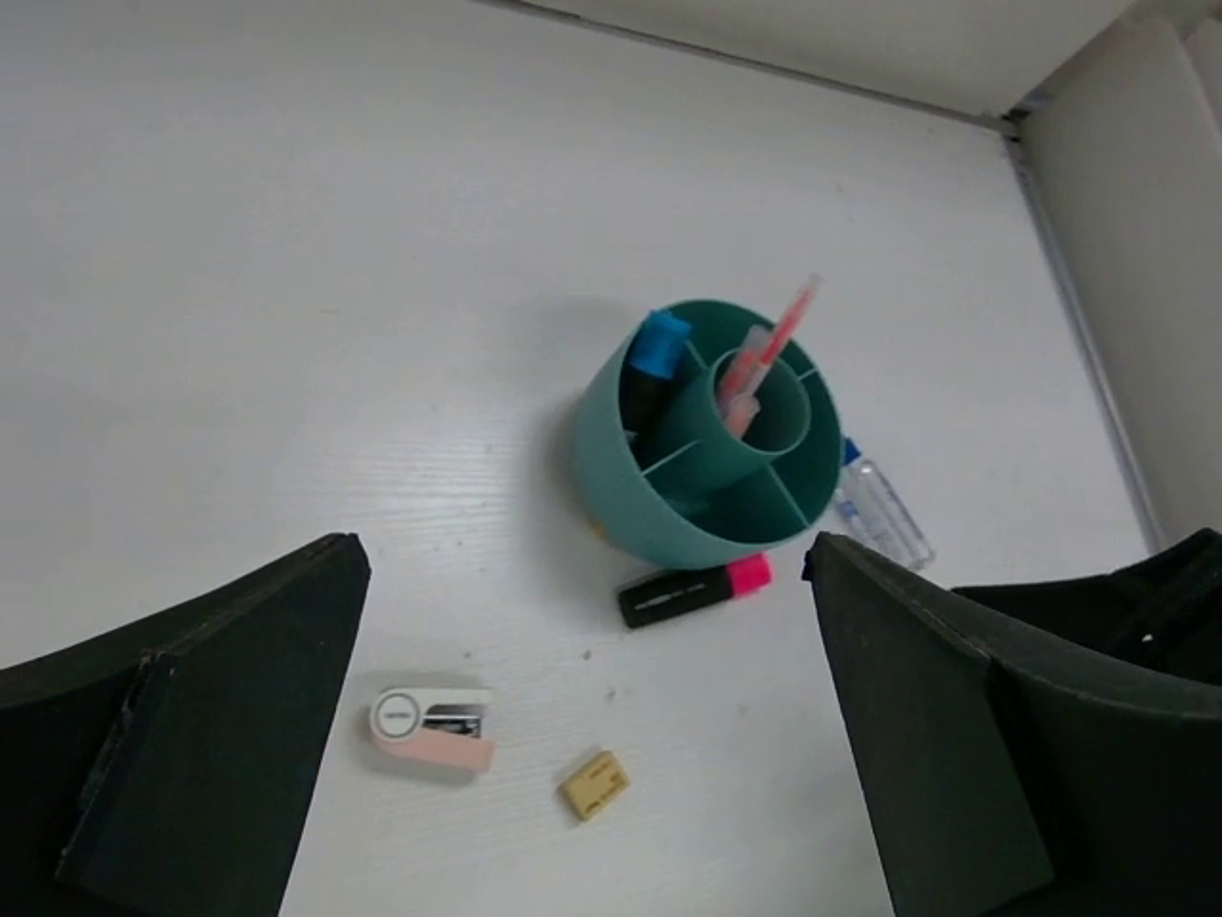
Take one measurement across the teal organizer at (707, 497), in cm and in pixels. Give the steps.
Actual size ≈ 16.1 cm
Opposite edges: (575, 475), (827, 391)
Apparent size = √((827 − 575)² + (475 − 391)²) = 266 px
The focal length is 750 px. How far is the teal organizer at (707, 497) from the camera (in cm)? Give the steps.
Distance from the camera = focal length × actual size ÷ apparent size = 750 × 16.1 ÷ 266 = 45.4 cm
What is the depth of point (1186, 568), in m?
0.31
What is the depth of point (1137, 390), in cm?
75.9
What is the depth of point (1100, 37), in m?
0.78
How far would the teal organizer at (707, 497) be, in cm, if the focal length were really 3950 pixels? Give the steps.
Distance from the camera = focal length × actual size ÷ apparent size = 3950 × 16.1 ÷ 266 = 239.1 cm
